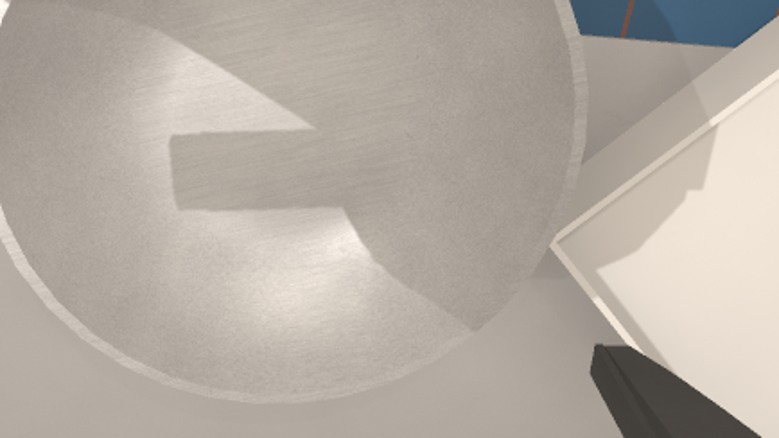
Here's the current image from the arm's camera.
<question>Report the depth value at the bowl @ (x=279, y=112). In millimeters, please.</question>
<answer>Approximately 206 mm</answer>
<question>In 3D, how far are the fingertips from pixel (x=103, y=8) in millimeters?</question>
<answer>Approximately 103 mm</answer>
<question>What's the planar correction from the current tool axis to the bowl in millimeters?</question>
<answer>Left 4 mm; up 9 mm</answer>
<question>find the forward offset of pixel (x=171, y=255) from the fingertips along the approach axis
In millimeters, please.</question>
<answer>Approximately 90 mm</answer>
